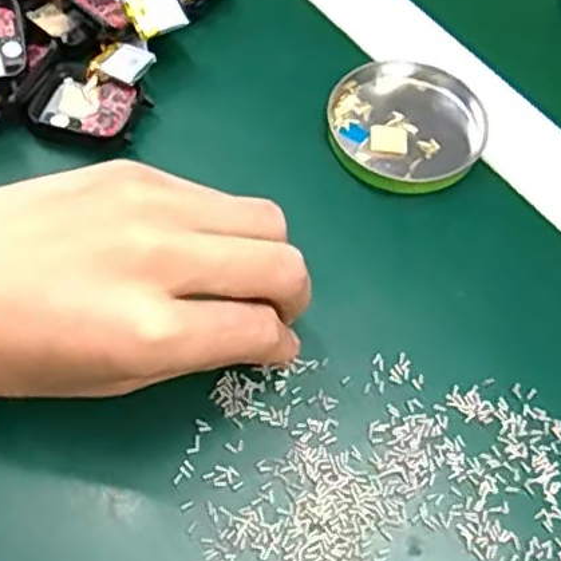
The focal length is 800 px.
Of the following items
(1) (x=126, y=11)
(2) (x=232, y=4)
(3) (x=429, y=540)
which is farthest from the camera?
(2) (x=232, y=4)

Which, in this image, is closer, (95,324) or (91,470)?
(95,324)

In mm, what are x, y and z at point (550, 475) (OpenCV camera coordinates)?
(93, 67, 272)

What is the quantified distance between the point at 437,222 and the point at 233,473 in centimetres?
13.3

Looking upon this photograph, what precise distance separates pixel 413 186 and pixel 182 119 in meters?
0.10

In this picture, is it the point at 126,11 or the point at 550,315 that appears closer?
the point at 550,315

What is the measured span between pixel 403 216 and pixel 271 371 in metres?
0.09

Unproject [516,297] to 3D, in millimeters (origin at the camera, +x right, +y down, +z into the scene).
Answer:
(91, 7, 311)

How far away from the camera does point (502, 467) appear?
273 millimetres

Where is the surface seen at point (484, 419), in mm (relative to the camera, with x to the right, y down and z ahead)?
(72, 49, 282)

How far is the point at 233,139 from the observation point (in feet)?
1.12

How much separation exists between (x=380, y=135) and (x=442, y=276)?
0.236 ft

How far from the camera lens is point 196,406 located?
0.28m

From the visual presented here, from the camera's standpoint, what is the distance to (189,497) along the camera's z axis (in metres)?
0.26

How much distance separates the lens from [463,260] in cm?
31.8

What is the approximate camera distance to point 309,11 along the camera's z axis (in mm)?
393

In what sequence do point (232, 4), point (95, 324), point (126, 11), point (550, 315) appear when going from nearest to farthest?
point (95, 324), point (550, 315), point (126, 11), point (232, 4)

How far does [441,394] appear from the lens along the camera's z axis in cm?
28.6

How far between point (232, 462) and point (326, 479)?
0.106 feet

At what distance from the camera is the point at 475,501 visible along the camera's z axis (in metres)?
0.27

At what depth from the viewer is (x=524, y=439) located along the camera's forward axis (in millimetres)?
279

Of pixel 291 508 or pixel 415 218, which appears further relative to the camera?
pixel 415 218

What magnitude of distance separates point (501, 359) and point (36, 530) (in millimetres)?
174
